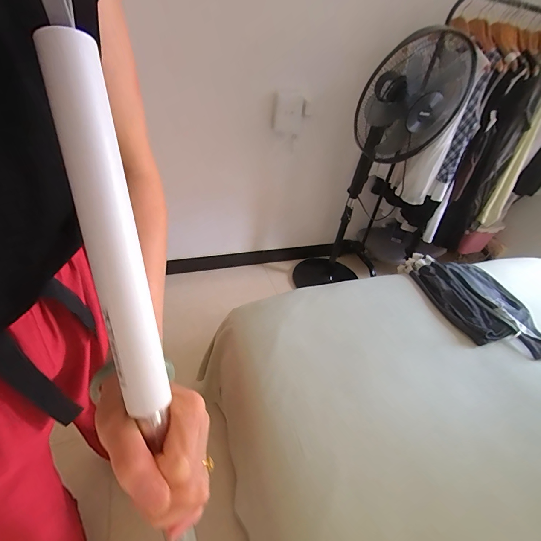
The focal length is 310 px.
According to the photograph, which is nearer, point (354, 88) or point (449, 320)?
point (449, 320)

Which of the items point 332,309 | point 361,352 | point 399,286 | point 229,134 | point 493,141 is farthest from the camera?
point 229,134

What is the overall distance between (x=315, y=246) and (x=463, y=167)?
77.7 centimetres

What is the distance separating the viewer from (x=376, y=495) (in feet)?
2.02

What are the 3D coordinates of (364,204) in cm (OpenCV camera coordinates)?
(46.9, -32.9, 154.0)

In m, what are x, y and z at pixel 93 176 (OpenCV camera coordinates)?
(-0.097, -0.051, 0.169)

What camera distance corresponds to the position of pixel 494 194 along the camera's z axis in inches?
55.41

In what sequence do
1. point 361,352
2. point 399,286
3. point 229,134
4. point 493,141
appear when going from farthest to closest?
point 229,134 → point 493,141 → point 399,286 → point 361,352

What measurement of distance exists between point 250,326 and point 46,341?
53.5cm

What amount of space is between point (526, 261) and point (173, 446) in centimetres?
172.1

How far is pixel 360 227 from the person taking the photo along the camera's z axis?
64.82 inches

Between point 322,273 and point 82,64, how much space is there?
1620mm

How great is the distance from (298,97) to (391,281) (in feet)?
2.82

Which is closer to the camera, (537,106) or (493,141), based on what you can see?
(537,106)

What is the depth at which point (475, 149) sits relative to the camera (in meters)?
1.30

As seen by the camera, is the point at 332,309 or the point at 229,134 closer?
the point at 332,309

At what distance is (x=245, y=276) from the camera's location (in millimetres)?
1736

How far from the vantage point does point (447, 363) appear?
83.6 cm

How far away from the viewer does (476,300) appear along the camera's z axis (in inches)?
39.55

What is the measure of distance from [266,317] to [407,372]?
412 mm

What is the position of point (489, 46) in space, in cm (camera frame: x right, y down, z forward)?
(80.3, -82.3, 113.4)

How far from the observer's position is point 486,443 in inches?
28.19

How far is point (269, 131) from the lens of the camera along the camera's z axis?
4.693 feet
